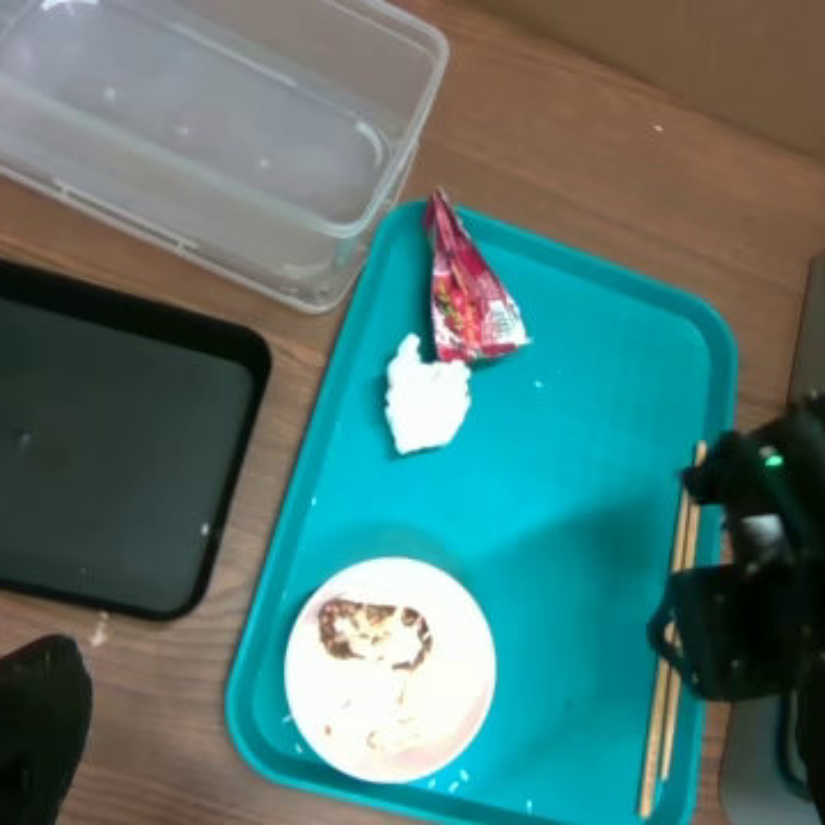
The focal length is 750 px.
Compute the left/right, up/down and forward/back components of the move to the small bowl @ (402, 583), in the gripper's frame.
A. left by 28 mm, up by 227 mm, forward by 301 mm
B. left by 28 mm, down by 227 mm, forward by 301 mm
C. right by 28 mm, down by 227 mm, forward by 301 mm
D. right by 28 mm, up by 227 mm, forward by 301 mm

B

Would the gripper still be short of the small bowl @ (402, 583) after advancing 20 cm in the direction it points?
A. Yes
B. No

A

